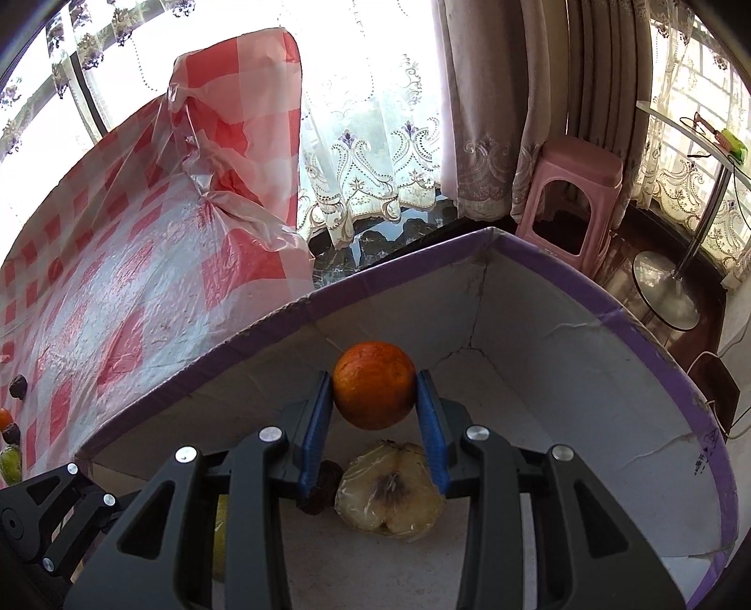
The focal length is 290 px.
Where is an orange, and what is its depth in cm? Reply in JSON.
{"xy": [374, 376], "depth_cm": 10.9}
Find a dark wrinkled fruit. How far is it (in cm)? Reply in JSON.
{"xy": [322, 496], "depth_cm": 14.6}
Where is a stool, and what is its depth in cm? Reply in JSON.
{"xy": [577, 162], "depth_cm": 60.2}
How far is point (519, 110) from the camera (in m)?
0.609
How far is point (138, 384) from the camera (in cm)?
11.9
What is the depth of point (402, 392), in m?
0.110
